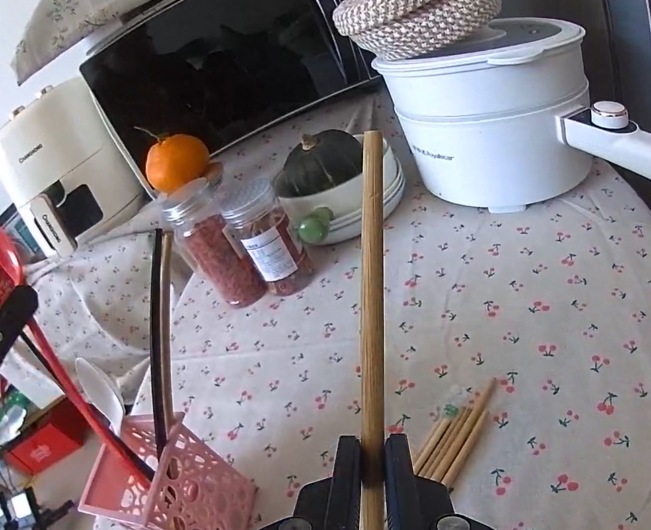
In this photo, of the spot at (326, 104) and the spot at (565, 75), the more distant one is the spot at (326, 104).
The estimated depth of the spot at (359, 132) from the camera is 26.2 inches.
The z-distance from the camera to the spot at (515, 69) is 12.0 inches.
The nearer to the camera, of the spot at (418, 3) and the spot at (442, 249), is the spot at (418, 3).
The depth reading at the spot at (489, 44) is 13.3 inches.
